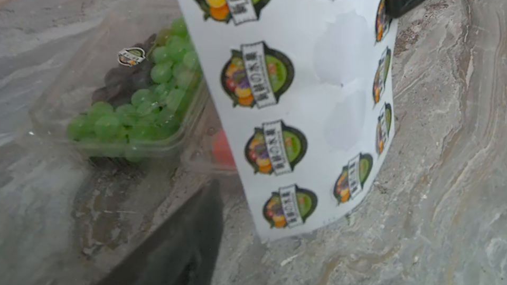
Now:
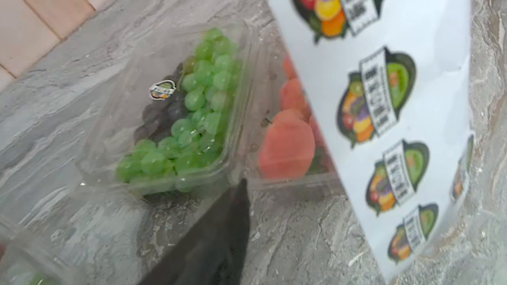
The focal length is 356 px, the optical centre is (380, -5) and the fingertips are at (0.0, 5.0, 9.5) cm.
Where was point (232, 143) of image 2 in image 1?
[190, 122]
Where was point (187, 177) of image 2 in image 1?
[138, 146]
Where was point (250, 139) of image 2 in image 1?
[209, 122]
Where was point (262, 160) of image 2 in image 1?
[216, 145]
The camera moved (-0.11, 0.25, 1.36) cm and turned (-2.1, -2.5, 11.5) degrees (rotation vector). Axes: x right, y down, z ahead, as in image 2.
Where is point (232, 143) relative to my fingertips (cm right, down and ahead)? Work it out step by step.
Match in image 1: (190, 122)
Lens distortion: small
Corrected for the turn = (190, 122) rotated by (2.1, 2.5, -11.5) degrees = (238, 138)
Parallax in x = 238 − 232 = 6 px, too small to triangulate
Depth ≈ 29.9 cm
Right of the camera ≈ -12.5 cm
Down from the camera ≈ 11.6 cm
Offset = (right, down, depth) − fingertips = (-12.5, 11.6, 29.9) − (0.0, 5.0, 9.5) = (-12.5, 6.6, 20.4) cm
Would closing now pinch that exact spot? no
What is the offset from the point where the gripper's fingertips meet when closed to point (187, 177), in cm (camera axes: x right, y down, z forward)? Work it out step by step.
Match in image 1: (138, 146)
Lens distortion: small, but non-square pixels can throw off triangulation
Depth ≈ 28.7 cm
Right of the camera ≈ -15.6 cm
Down from the camera ≈ 13.7 cm
Offset = (right, down, depth) − fingertips = (-15.6, 13.7, 28.7) − (0.0, 5.0, 9.5) = (-15.6, 8.7, 19.2) cm
Would closing now pinch that exact spot? no
